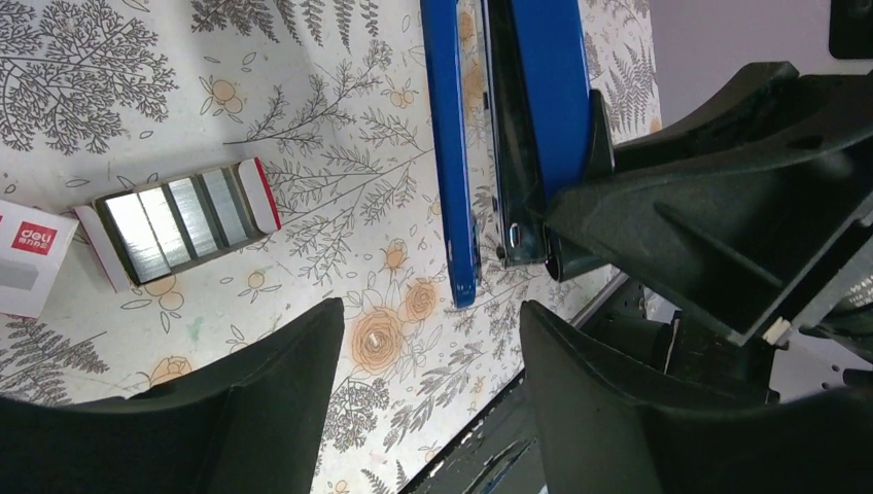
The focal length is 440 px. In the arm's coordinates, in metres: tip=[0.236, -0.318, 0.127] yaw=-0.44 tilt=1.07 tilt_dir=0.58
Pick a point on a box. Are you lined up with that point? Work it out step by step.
Box: pixel (37, 232)
Going straight down, the gripper lands at: (279, 281)
Gap right in the picture ≈ -0.097 m
Gap up in the picture ≈ 0.024 m
Picture right, in the arm's axes = (cos(yaw), sin(yaw)) = (cos(-0.44), sin(-0.44)) = (0.905, -0.426)
Picture up, in the arm's axes = (-sin(yaw), cos(yaw)) = (0.426, 0.905)
Move = gap right × picture right + gap up × picture up = -0.097 × (0.905, -0.426) + 0.024 × (0.426, 0.905) = (-0.078, 0.063) m
Target = tip + move = (0.236, -0.318) + (-0.078, 0.063) = (0.158, -0.255) m
Length of the move = √((-0.078)² + 0.063²) = 0.100 m
Lined up (within 0.02 m)? 0.100 ≥ 0.02, so no
